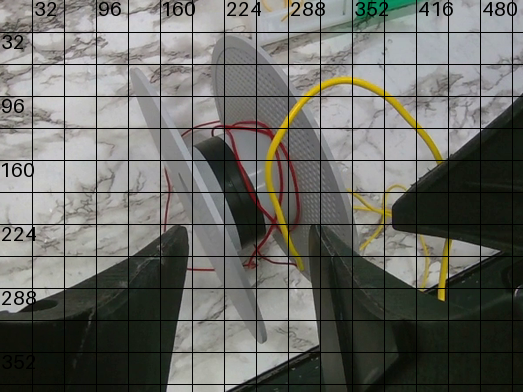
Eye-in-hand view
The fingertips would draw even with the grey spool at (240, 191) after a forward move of 67 mm.
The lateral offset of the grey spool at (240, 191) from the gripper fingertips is 10 mm to the left.
